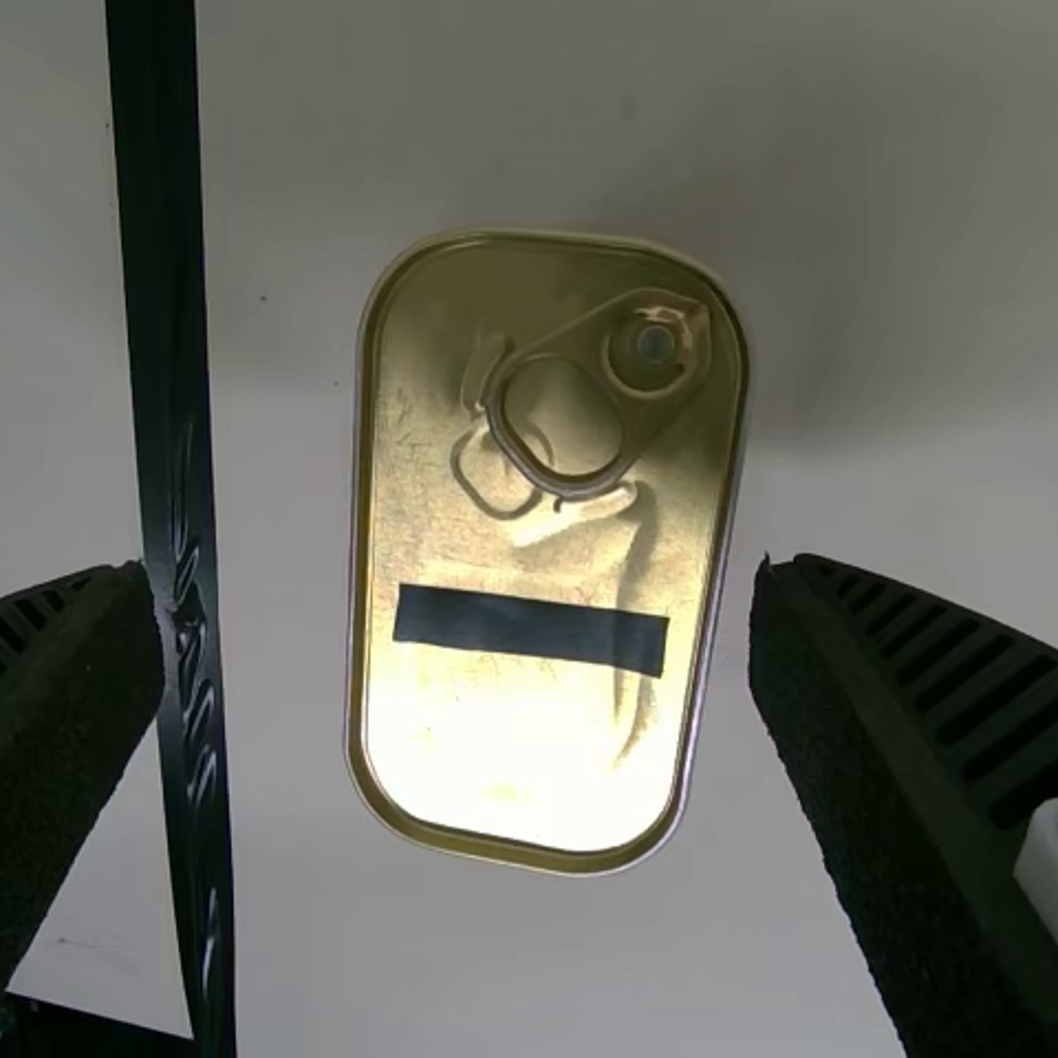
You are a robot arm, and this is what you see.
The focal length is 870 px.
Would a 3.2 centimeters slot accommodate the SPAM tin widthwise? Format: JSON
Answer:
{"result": false}
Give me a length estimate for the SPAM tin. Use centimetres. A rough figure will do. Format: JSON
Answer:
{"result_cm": 10}
